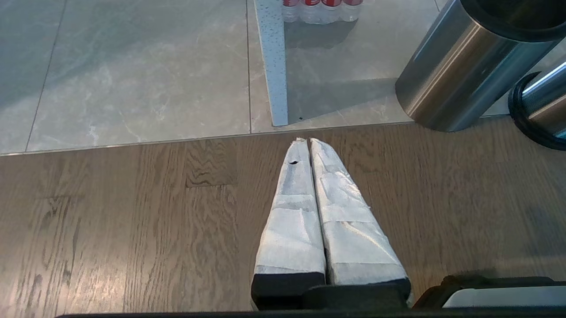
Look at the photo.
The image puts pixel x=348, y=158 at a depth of 75 cm.
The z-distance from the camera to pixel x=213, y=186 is 74 cm.
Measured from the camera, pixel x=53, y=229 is 71 cm away.
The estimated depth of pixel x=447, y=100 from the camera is 66 cm.
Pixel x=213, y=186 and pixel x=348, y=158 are 36 cm apart.
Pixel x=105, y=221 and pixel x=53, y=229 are 13 cm apart.
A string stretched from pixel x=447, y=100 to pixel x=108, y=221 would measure 87 cm.
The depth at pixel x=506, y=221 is 69 cm.
